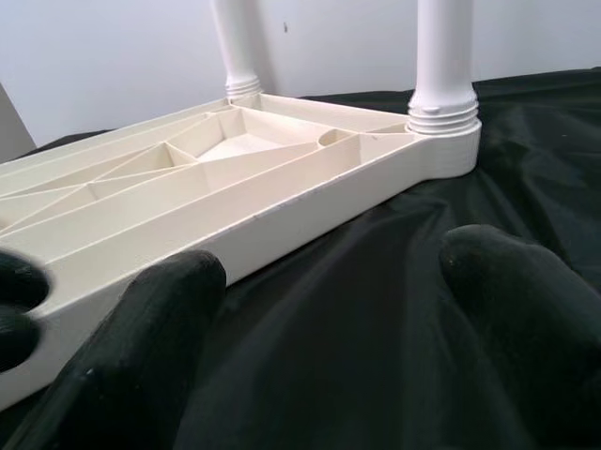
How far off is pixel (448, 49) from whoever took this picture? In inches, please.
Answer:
That's 10.5 inches.
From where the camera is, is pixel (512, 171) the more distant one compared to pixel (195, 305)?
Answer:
yes
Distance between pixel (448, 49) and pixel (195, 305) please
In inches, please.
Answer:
I get 10.4 inches.
